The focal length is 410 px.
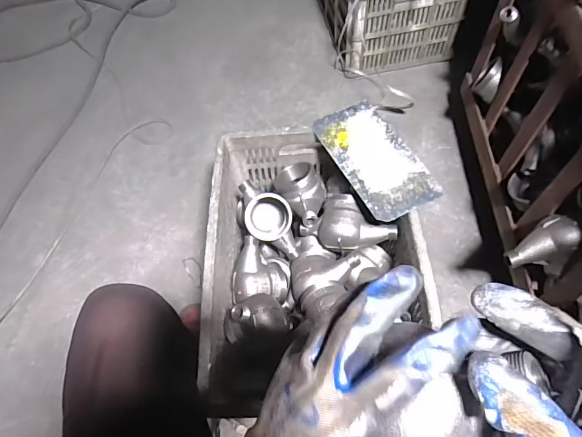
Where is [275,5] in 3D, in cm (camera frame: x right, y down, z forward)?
(-5.5, -70.9, 137.9)

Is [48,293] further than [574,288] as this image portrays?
Yes

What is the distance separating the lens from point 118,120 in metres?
1.137

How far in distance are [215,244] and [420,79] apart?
83.2 centimetres

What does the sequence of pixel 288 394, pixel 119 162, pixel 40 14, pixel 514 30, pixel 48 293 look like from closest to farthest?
1. pixel 288 394
2. pixel 514 30
3. pixel 48 293
4. pixel 119 162
5. pixel 40 14

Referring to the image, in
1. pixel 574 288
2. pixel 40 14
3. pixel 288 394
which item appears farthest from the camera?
pixel 40 14

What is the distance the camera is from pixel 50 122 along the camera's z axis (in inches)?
44.04

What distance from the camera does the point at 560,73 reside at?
641mm

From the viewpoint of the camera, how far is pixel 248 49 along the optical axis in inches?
50.50

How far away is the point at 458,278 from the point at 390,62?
2.102 ft

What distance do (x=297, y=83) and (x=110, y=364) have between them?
3.319 feet

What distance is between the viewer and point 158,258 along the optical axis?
91.4 centimetres

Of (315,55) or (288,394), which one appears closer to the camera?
(288,394)

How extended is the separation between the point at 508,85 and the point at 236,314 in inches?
25.48

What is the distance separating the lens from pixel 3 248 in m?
0.952

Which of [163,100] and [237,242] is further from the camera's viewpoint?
[163,100]

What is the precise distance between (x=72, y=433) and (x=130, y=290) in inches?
5.31

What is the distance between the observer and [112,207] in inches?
38.70

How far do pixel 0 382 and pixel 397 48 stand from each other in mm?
1230

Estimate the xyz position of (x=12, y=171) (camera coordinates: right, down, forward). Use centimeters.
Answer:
(-75.0, -12.5, 106.6)

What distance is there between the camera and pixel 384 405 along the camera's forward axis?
0.681ft

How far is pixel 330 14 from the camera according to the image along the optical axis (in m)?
1.268

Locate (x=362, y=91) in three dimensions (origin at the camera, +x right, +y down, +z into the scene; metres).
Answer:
(0.194, -0.350, 1.162)
